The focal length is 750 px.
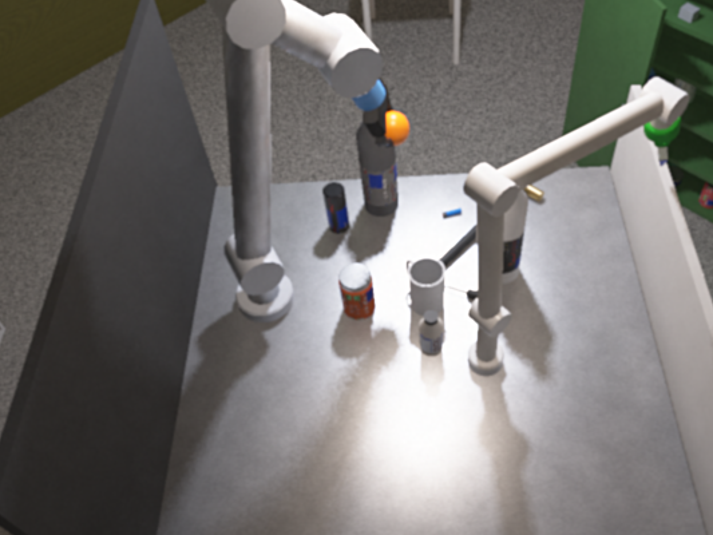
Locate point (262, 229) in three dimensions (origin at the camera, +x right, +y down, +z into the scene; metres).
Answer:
(-0.188, -0.076, 1.510)

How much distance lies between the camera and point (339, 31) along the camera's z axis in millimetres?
1259

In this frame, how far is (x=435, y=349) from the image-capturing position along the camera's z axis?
5.189 ft

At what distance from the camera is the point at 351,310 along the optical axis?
164.8cm

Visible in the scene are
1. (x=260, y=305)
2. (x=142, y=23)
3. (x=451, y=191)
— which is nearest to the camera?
(x=142, y=23)

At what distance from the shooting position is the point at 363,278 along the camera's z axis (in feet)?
5.237

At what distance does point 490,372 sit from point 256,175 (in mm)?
622

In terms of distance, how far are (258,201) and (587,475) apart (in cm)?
82.0

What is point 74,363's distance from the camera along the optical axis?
112.2 centimetres

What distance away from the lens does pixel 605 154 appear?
265.4 cm

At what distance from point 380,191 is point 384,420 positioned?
22.12 inches

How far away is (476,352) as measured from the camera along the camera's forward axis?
1.537 m

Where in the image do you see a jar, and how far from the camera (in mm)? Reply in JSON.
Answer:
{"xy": [357, 292], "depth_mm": 1595}

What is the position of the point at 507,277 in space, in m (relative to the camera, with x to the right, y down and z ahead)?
(0.341, 0.023, 1.683)

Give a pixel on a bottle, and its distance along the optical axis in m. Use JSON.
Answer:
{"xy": [431, 335], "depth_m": 1.537}

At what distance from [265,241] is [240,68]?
411 mm

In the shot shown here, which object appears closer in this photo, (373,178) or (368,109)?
(368,109)

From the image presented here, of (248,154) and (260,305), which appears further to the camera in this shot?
(260,305)

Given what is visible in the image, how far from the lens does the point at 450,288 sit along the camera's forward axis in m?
1.693

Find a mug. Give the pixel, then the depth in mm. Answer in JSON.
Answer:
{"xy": [426, 274], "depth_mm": 1672}
